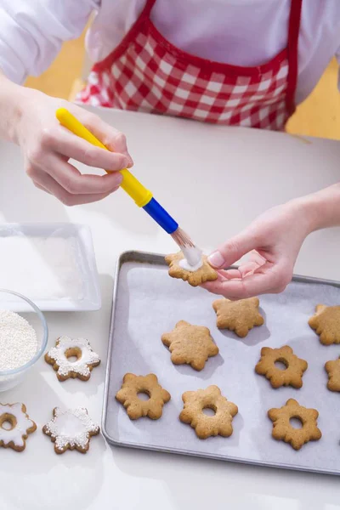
### How far off is the flower-shaped cookie seen at <189, 344> from the surface at <337, 11> (m)? A rough figure will do. Reply in plain English.
The direct distance between the surface at <337, 11> and the flower-shaped cookie seen at <189, 344> works out to 0.42 m.

### what depth is the surface at <252, 169> at
(in m) A rough figure will do. Reply in plain English.
The z-distance from the camera to the surface at <252, 169> is 1.12 m.

### What's the range from the camera to the star-shaped cookie seen at <70, 429> (m)? A rough figure will do. Reply in plain English.
The distance from the camera to the star-shaped cookie seen at <70, 429> is 0.85 m.

